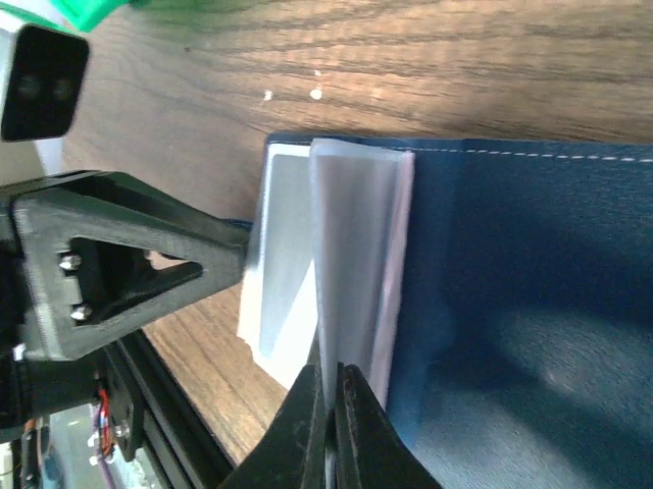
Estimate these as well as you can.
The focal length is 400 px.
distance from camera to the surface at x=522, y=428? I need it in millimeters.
102 mm.
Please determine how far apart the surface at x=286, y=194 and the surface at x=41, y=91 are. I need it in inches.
4.0 in.
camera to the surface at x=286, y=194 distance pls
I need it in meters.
0.152 m.
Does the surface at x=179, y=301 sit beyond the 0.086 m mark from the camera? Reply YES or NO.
YES.
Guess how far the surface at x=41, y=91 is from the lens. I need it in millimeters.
149 mm.
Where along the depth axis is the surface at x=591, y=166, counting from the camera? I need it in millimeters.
89 mm.
